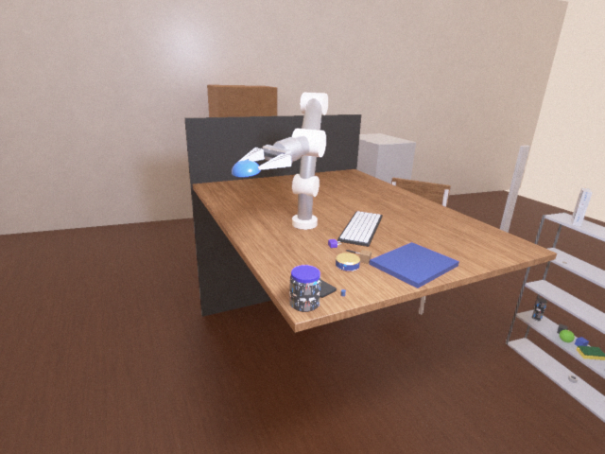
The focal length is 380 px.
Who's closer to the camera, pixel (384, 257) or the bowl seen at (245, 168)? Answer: bowl seen at (245, 168)
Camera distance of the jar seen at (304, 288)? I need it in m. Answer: 1.04
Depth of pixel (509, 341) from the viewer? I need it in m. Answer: 2.42
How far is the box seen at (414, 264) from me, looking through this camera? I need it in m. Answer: 1.33
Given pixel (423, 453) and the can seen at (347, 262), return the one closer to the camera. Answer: can seen at (347, 262)
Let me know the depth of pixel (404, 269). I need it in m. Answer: 1.29
